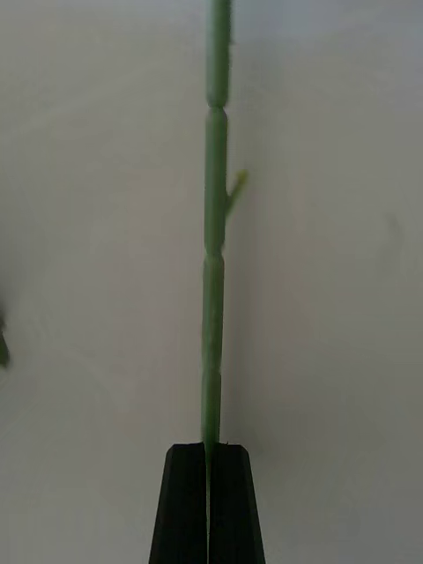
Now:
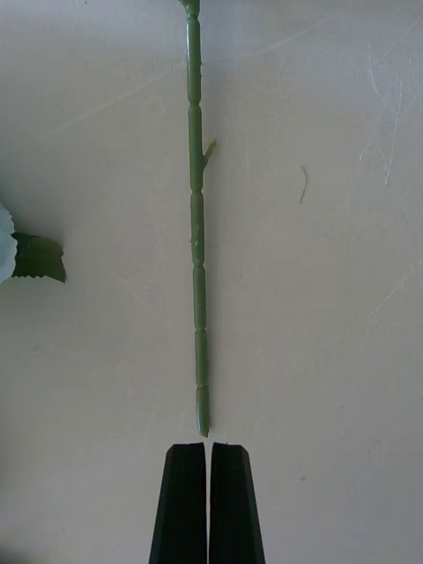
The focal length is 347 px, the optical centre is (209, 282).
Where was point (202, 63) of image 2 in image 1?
[233, 42]
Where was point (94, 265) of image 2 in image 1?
[52, 347]
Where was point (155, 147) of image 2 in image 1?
[149, 176]
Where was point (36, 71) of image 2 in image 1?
out of view
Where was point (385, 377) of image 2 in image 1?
out of view
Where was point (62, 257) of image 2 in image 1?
[4, 331]
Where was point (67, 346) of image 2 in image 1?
[12, 454]
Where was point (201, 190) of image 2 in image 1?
[221, 251]
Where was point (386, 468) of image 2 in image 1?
out of view
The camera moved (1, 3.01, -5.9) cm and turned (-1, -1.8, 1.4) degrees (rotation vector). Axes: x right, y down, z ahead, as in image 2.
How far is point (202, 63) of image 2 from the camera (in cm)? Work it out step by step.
Match in image 1: (233, 42)
Lens distortion: small
With the camera's turn undone = (233, 42) rotated by (1, 1.8, -1.4) degrees = (238, 32)
Parallax in x = 238 − 202 = 36 px
Pixels from centre = 238 − 209 = 29 px
Depth = (focal length × move right − pixels from centre × move ahead) ÷ parallax = (347 × 1 − 29 × (-5.9)) ÷ 36 = (347 − (-171.1)) ÷ 36 = 518.1 ÷ 36 = 14.4 cm
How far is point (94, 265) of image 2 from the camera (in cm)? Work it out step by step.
Match in image 1: (52, 347)
Lens distortion: small
With the camera's turn undone = (52, 347) rotated by (1, 1.8, -1.4) degrees = (67, 344)
Parallax in y = 344 − 265 = 79 px
Pixels from centre = 344 − 282 = 62 px
Depth = (focal length × move down − pixels from centre × move ahead) ÷ parallax = (347 × 3.01 − 62 × (-5.9)) ÷ 79 = (1044.47 − (-365.8)) ÷ 79 = 1410.27 ÷ 79 = 17.9 cm
